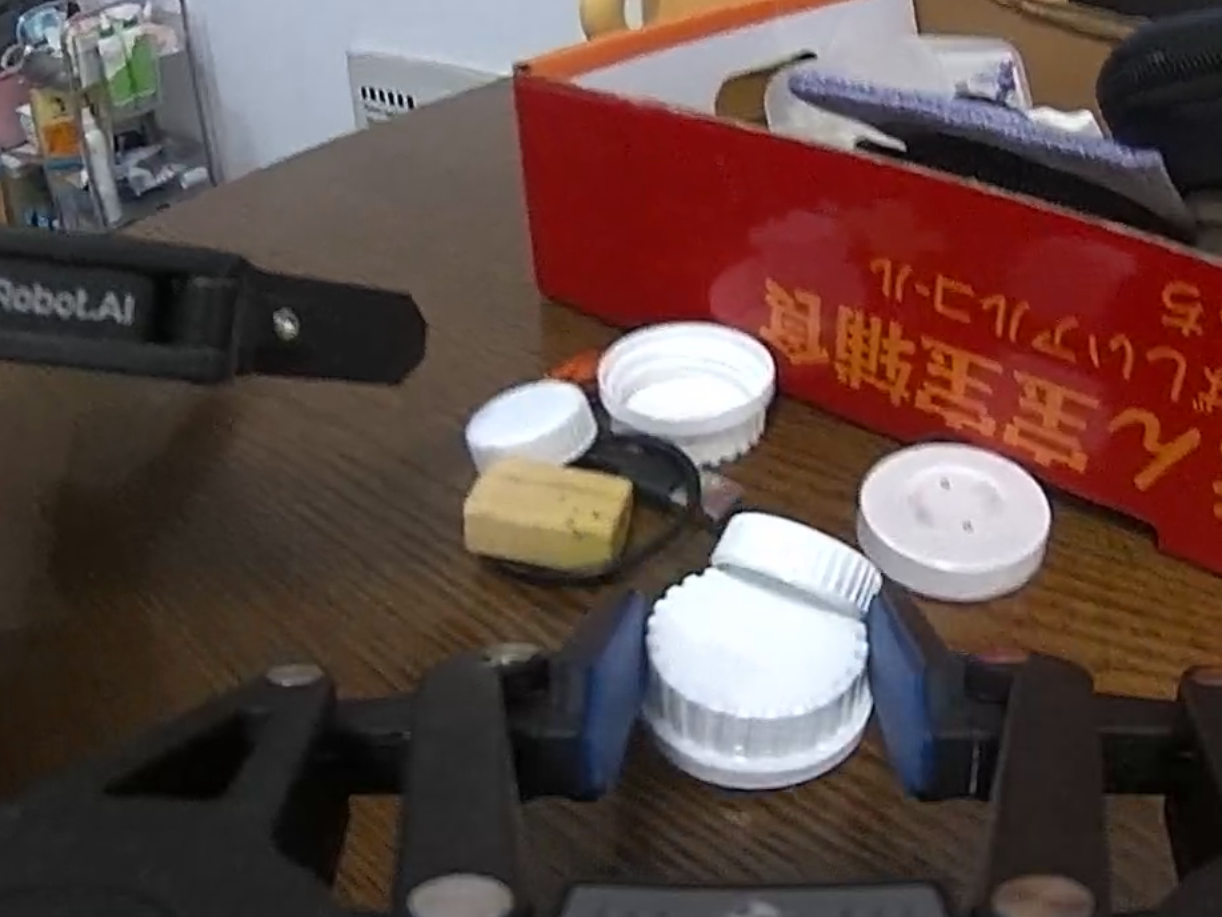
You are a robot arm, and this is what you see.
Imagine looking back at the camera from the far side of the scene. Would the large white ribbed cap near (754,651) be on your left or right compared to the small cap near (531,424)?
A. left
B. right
A
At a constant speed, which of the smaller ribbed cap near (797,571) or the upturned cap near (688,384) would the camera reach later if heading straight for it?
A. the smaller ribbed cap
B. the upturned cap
B
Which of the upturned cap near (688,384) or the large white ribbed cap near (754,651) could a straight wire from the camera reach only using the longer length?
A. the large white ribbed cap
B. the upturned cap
B
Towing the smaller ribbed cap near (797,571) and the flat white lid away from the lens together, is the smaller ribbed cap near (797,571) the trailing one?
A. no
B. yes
B
